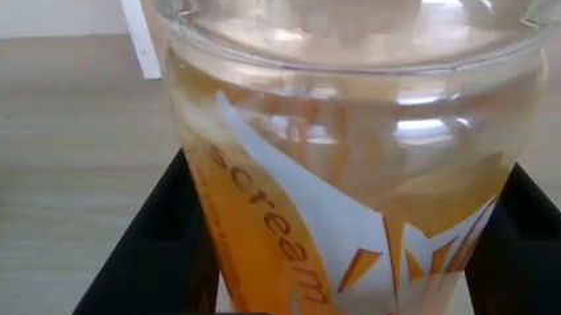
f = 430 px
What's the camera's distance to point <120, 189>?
It's roughly 264 millimetres from the lens.

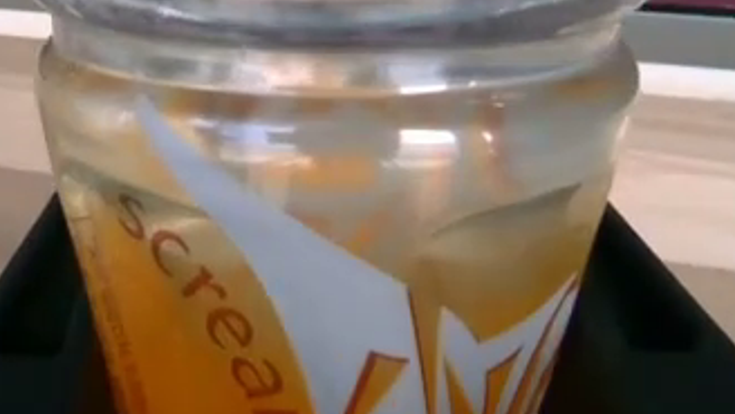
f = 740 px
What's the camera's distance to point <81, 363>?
It's roughly 76 millimetres from the lens.

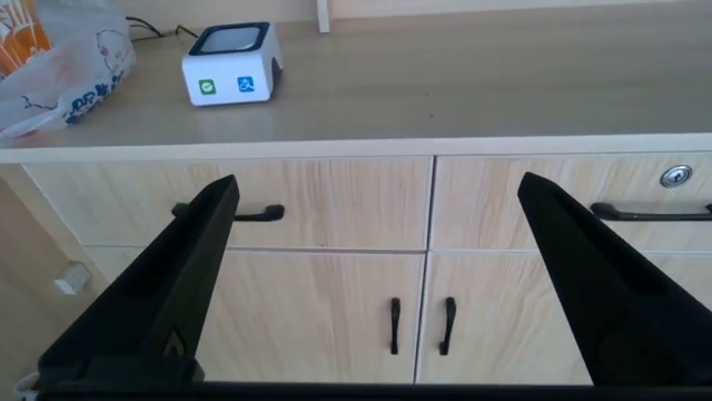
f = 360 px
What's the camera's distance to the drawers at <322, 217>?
It's roughly 388 millimetres from the lens.

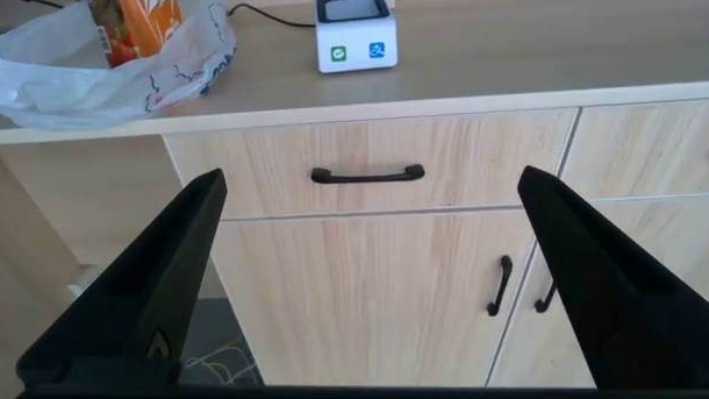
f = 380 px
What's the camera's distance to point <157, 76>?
It's roughly 341 millimetres from the lens.

